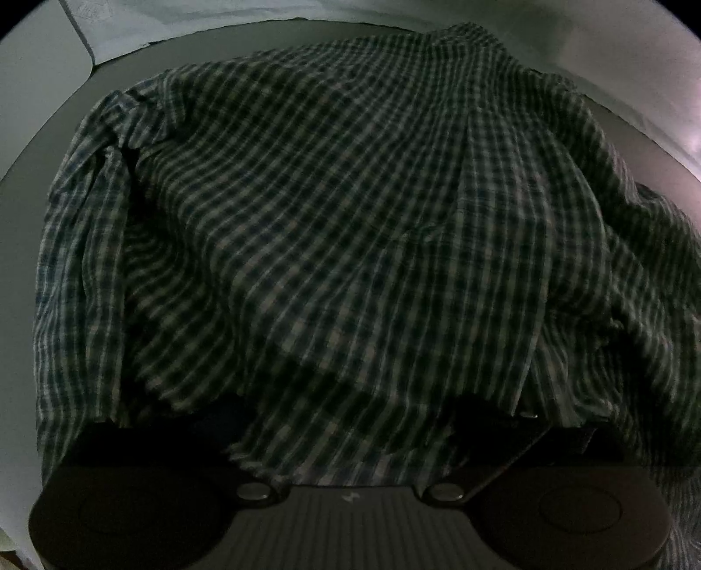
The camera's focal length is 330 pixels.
The distance from the camera to the point at x=376, y=27 is 30.7 centimeters.
The distance from the camera to the point at x=514, y=479 is 6.1 centimeters.
Of the two, the point at x=150, y=550 and the point at x=303, y=29, the one nearest the camera is the point at x=150, y=550.
The depth at the point at x=469, y=475 is 6.6 centimeters.
In the real scene, the point at x=447, y=540 and the point at x=514, y=479 are separated by 2.5 centimeters, point to point.
The real-world distance between the point at x=469, y=475 and the point at x=376, y=27 is approximately 46.9 centimeters.
Measured from the camera, the point at x=447, y=540 is 4.7 centimeters away.
The estimated depth of the point at x=260, y=527 from the camera is 5.1 centimeters.
